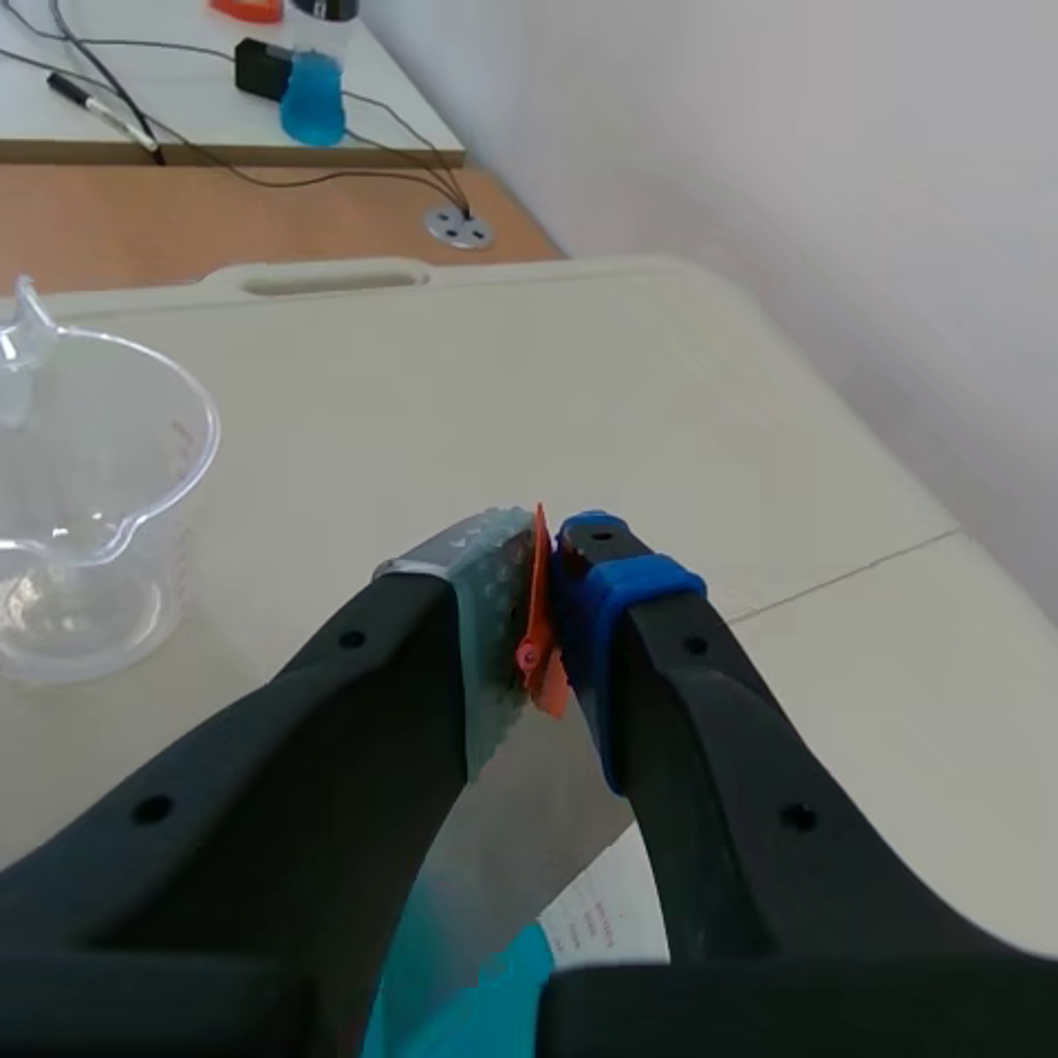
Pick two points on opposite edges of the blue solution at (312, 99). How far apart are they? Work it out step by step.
Physical span ≈ 6.2 cm
Endpoints: (283, 99), (342, 99)
Span in the image = 342 - 283 = 59 px
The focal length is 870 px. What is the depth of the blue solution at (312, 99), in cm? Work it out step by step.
Distance from the camera = focal length × physical span / span in the image = 870 × 6.2 / 59 = 91.4 cm
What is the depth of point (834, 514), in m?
0.470
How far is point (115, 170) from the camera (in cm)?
80.1
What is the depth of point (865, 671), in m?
0.402
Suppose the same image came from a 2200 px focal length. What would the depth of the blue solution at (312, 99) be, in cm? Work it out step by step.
Distance from the camera = focal length × physical span / span in the image = 2200 × 6.2 / 59 = 231.2 cm
